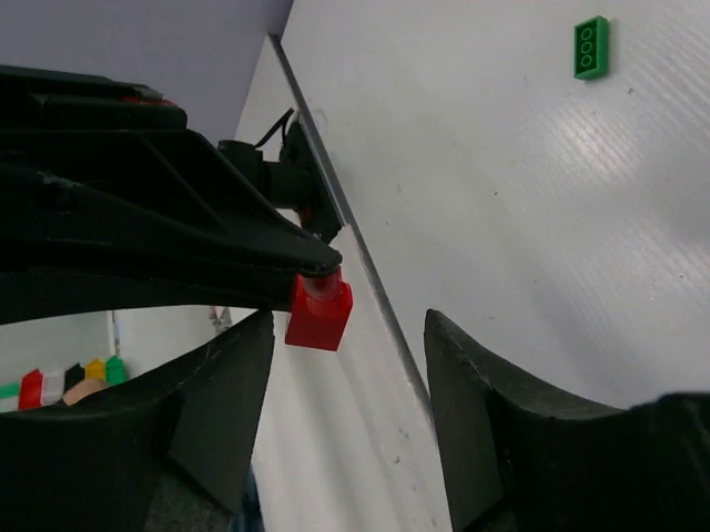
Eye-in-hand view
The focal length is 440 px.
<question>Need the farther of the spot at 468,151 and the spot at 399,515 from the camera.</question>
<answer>spot at 399,515</answer>
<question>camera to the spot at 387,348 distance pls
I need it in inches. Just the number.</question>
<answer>17.9</answer>
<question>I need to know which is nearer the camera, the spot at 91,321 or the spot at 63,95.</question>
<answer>spot at 63,95</answer>
